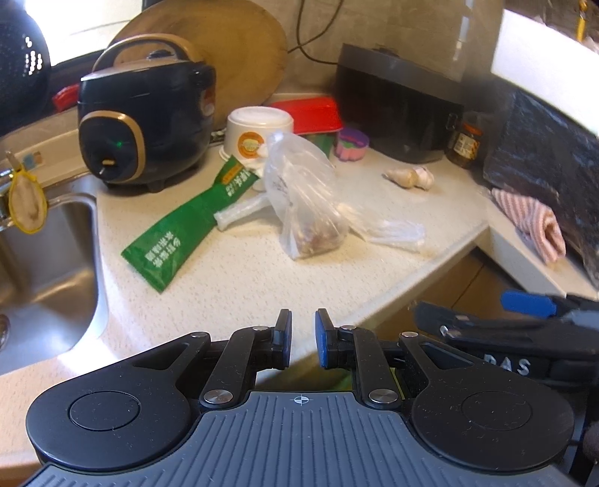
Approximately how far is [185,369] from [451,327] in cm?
13.5

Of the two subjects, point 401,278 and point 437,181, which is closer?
point 401,278

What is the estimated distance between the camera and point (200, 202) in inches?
12.89

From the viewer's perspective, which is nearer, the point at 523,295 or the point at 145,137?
the point at 523,295

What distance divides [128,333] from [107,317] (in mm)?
38

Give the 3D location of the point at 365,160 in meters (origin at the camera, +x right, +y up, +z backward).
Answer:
(0.133, 0.180, -0.570)

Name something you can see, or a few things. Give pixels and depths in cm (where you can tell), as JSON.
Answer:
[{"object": "sink", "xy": [41, 262]}, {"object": "flat green wrapper", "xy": [184, 232], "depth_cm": 29.9}, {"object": "speckled counter", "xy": [232, 285], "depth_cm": 28.5}, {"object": "empty crumpled clear bag", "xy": [386, 229]}, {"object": "black rice cooker", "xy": [146, 124], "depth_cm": 29.1}]

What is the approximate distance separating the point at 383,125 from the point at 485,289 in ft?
1.404

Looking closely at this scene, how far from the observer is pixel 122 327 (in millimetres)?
223

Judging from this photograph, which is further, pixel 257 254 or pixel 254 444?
pixel 257 254

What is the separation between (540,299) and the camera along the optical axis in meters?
0.171

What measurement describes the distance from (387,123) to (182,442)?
25.55 inches

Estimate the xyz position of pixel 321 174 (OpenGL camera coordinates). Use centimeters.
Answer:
(2.3, 8.8, -34.1)

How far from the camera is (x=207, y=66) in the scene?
0.324 meters

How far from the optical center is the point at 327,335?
0.358ft

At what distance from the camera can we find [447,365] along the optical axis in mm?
76

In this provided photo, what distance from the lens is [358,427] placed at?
5.0 cm

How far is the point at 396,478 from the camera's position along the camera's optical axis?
0.115ft
